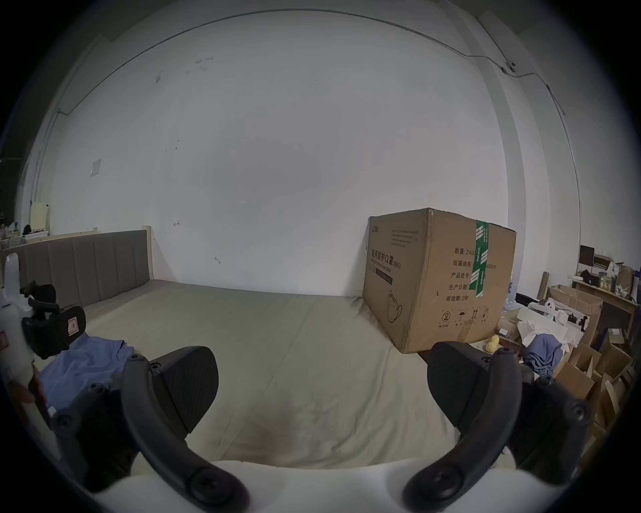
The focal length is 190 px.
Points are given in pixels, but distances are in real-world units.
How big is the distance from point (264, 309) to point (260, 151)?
900mm

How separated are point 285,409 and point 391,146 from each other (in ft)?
4.50

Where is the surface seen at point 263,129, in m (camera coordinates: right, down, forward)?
(-0.355, -0.794, 0.976)

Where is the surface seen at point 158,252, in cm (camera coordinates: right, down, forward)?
(-115.4, -3.0, 103.3)

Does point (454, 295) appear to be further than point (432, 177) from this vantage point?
No

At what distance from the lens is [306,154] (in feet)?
3.36

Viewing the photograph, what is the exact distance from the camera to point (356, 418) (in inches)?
12.34

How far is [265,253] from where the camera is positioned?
3.598 ft

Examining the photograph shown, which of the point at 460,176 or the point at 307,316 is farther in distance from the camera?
the point at 460,176

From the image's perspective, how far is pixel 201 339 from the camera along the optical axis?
1.745 feet

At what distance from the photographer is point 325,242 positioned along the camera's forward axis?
3.651 feet

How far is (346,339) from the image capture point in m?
0.66

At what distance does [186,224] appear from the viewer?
40.50 inches

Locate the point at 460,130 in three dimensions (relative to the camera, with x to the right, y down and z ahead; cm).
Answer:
(112.6, -101.6, 101.8)

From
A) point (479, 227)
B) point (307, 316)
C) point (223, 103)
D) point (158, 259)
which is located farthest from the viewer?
point (158, 259)

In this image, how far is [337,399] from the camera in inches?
14.71

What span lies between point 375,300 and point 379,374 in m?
0.48

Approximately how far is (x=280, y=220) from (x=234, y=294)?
0.50 meters

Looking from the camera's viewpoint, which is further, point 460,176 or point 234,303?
point 460,176

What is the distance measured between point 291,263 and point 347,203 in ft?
1.59

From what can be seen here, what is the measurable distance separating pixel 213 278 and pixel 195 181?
643mm

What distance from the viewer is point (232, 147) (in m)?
0.98

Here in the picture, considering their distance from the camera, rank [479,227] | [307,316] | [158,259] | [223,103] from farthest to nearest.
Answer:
[158,259], [223,103], [307,316], [479,227]
